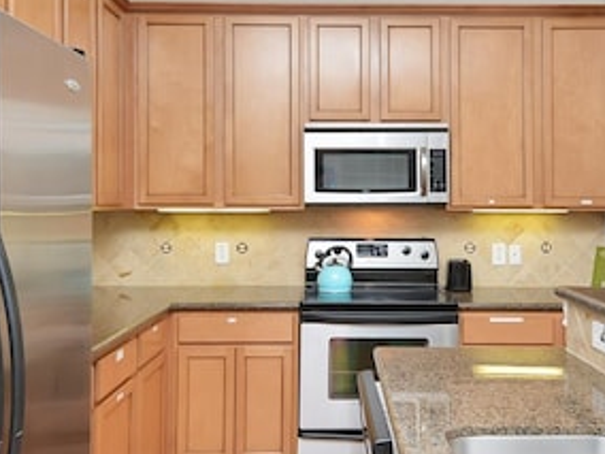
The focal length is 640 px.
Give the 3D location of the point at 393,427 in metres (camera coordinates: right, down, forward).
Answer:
(0.19, 0.40, 1.32)

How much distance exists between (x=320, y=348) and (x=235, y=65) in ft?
4.99

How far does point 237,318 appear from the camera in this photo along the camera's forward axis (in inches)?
125

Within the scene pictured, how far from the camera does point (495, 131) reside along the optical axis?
3.33m

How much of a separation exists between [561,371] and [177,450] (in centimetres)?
210

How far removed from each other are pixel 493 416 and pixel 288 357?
1918mm

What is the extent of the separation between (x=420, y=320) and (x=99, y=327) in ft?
4.82

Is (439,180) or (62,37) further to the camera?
(439,180)

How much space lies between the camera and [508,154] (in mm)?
3328

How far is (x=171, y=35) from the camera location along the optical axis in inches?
133

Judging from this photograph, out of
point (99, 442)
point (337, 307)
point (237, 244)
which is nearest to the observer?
point (99, 442)

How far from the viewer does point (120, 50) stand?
3.29 m

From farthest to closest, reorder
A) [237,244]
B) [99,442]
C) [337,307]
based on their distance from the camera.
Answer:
[237,244] > [337,307] > [99,442]

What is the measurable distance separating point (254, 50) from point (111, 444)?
2.01 metres

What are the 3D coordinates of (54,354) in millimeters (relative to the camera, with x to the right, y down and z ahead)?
(-549, 282, 1481)

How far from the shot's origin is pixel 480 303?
10.2 ft

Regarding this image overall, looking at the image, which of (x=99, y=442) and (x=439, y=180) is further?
(x=439, y=180)

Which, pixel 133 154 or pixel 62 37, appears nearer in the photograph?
pixel 62 37

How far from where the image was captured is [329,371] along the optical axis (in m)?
3.14

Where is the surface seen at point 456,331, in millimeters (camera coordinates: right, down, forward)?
(753, 501, 3106)

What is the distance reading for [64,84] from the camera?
1.51 m

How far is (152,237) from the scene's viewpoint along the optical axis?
12.2 ft

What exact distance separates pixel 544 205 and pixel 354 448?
156cm
